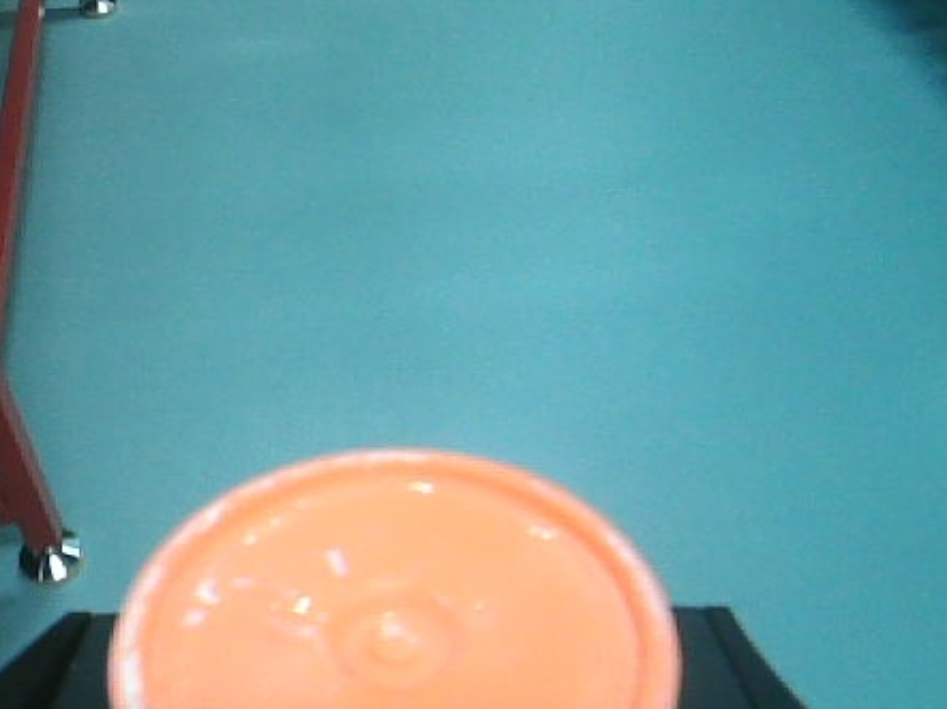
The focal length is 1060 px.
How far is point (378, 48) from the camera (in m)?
2.149
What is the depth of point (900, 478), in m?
1.387
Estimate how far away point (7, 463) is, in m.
1.116
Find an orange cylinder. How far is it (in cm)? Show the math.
Location: (397, 665)
Endpoints: (110, 694), (675, 694)
Size in pixels = 675 − 110 = 565 px
Real size ≈ 5.3 cm
Distance from the camera = focal length × real size / size in pixels = 1060 × 5.3 / 565 = 9.9 cm
